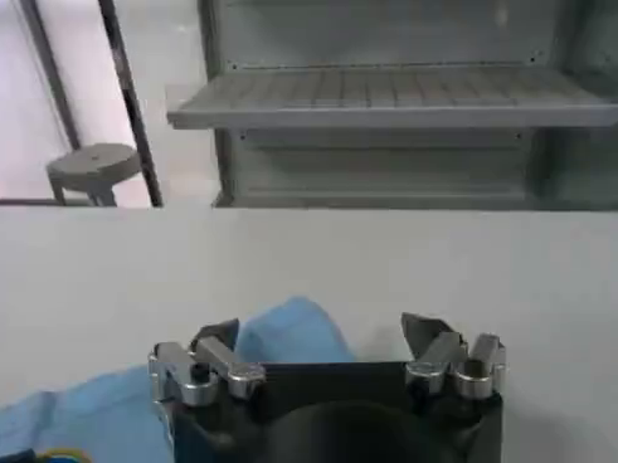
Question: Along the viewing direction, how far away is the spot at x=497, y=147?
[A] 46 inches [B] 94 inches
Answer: A

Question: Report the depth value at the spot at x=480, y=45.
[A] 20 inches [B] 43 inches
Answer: B

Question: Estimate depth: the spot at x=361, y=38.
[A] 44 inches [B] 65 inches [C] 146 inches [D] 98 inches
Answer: A

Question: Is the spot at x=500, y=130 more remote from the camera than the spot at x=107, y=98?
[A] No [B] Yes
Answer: A

